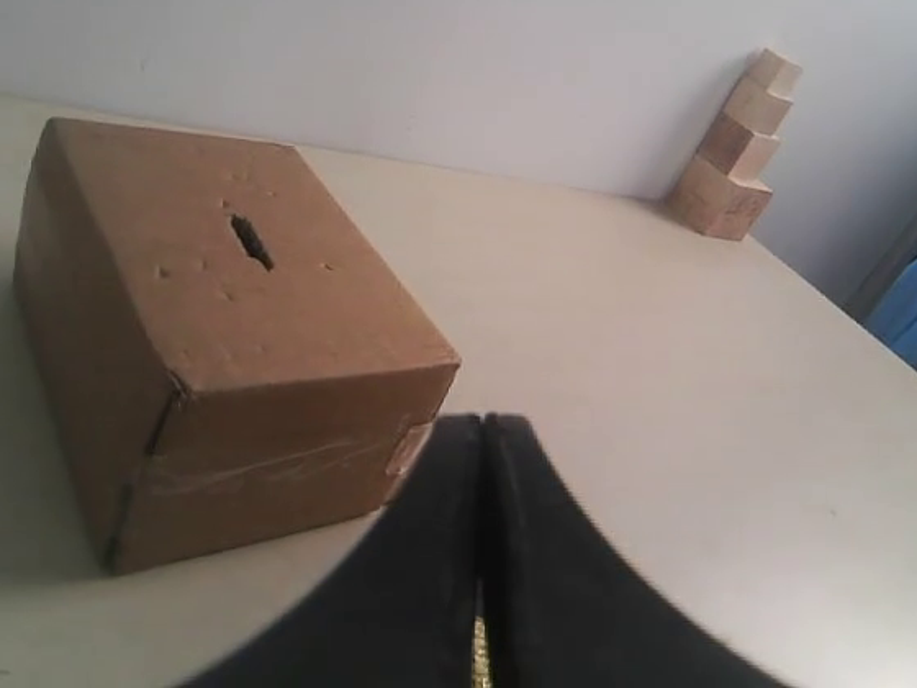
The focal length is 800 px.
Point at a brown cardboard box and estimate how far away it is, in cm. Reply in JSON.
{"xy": [243, 369], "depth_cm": 29.8}
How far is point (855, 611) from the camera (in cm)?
51.3
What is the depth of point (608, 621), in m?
0.068
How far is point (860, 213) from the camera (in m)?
1.373
